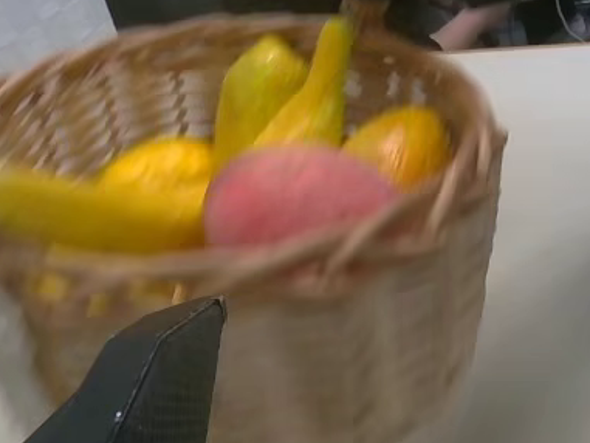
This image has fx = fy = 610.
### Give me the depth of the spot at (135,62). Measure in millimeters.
approximately 306 millimeters

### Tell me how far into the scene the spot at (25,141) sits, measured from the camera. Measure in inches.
approximately 10.9 inches

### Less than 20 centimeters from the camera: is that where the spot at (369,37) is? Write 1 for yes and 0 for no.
0

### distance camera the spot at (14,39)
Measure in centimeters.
approximately 50.2 centimeters

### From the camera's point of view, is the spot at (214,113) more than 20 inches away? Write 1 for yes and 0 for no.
0

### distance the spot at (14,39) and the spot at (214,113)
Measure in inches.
approximately 10.5 inches

